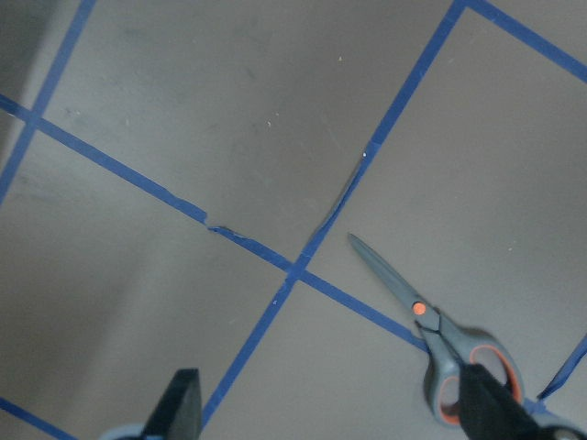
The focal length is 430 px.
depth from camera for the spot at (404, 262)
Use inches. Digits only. 13.4
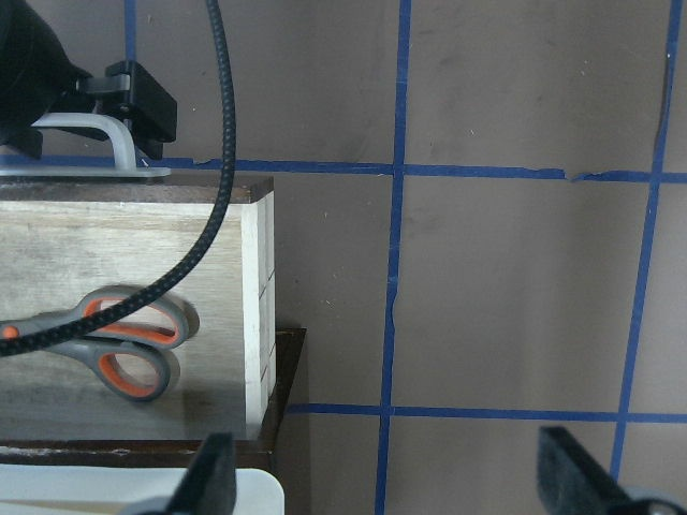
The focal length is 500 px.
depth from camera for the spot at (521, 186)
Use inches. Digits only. 18.1
